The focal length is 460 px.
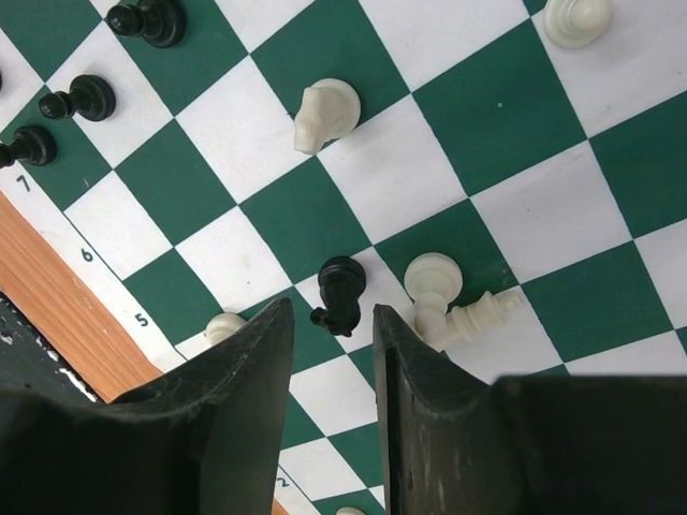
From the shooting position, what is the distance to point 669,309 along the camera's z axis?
0.148 meters

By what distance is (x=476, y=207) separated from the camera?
14.8 cm

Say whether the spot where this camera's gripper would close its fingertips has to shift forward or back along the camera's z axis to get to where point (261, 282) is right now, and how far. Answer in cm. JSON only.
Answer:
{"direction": "forward", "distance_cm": 3.5}

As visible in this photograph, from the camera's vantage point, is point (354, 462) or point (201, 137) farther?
point (354, 462)

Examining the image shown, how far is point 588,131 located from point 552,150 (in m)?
0.011

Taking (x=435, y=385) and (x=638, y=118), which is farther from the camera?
(x=638, y=118)

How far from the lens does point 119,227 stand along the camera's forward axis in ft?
0.622

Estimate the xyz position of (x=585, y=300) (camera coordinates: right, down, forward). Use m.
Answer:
(0.082, 0.015, 0.154)

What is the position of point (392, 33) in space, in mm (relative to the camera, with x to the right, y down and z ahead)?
(14, -64, 131)

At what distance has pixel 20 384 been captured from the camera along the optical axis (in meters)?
0.263

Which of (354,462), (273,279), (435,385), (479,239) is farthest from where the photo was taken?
(354,462)

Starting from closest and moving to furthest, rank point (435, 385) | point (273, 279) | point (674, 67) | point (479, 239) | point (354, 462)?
point (435, 385) → point (674, 67) → point (479, 239) → point (273, 279) → point (354, 462)

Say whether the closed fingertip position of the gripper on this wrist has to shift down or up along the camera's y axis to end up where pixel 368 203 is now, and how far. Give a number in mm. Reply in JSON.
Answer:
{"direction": "up", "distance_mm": 36}

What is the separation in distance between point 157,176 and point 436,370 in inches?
5.28

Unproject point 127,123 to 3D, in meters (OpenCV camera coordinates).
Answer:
(-0.078, -0.048, 0.167)

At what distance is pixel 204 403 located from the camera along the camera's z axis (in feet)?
0.224

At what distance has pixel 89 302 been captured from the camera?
0.217 meters

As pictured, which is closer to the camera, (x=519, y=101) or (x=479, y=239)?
(x=519, y=101)

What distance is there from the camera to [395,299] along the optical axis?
0.172 meters

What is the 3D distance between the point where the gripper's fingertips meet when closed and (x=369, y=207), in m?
0.037

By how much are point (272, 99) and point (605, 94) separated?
99 millimetres

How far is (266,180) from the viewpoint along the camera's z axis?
0.535ft

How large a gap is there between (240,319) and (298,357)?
1.17 inches

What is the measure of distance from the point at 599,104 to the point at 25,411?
14.3cm

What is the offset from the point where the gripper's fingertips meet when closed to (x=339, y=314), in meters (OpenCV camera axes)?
(0.003, 0.002, 0.004)

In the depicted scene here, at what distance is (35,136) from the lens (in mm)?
173

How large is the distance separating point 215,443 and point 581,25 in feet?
0.420
